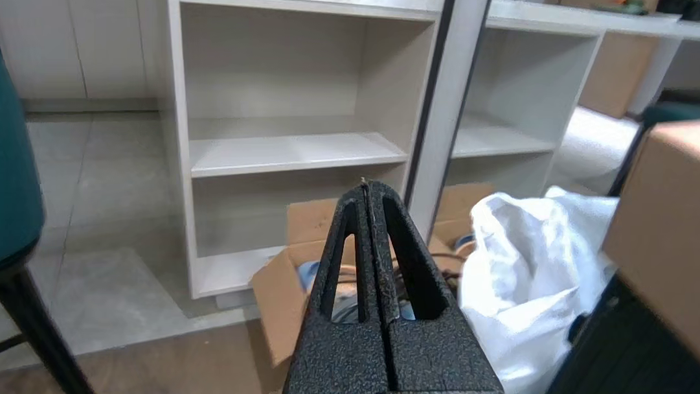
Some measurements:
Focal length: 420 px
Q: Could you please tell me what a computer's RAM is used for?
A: Short-term working memory
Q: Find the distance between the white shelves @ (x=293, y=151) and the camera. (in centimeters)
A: 101.3 cm
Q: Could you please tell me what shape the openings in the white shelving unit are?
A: The openings in the white shelving unit are rectangular.
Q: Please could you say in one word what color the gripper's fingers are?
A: Black
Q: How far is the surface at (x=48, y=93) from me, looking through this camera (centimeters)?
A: 214.6 cm
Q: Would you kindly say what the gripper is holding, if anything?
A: The gripper's jaws are closed together and don't appear to be holding anything.
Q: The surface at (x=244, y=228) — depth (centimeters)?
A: 128.8 cm
